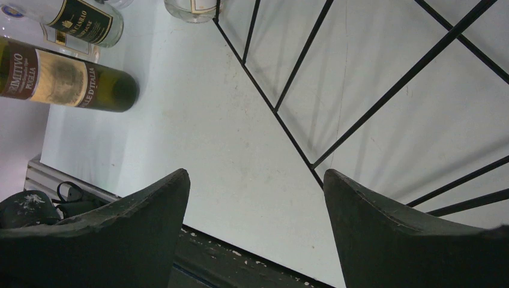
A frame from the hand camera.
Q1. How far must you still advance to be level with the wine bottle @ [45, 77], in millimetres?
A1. About 202 millimeters

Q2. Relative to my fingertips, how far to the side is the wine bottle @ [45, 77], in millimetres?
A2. 279 millimeters to the left

